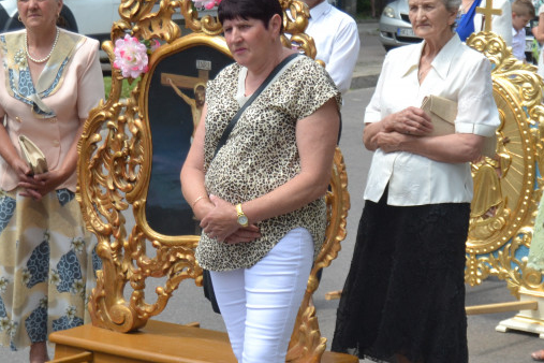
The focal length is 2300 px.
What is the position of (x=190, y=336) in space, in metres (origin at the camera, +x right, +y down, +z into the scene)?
(-0.37, 0.70, 10.37)

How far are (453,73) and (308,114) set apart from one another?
162cm

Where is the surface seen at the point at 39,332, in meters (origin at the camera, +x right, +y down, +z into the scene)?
(-1.12, 0.73, 11.04)

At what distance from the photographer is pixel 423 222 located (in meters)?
9.61

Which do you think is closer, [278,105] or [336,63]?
[278,105]

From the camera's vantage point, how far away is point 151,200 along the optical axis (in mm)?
10456

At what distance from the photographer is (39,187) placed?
420 inches

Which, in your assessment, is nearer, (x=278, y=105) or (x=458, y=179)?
(x=278, y=105)

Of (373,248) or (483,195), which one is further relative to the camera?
(483,195)

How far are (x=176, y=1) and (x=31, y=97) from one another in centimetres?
95

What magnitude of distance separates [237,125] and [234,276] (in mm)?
554

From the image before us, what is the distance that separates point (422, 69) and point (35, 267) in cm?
226

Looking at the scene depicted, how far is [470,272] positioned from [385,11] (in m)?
28.9

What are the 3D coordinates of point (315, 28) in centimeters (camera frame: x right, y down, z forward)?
(24, -84, 1260)

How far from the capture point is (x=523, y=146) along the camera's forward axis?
13.5m

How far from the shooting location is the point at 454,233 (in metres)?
9.65

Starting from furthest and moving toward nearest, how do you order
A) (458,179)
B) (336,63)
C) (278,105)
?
(336,63), (458,179), (278,105)

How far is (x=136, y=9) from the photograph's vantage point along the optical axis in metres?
10.2

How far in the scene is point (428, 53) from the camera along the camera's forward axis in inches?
387

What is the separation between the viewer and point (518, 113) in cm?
1339

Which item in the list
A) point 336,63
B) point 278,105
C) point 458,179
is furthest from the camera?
point 336,63

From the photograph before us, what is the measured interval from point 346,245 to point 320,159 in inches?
343

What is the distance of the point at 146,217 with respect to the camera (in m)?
10.5
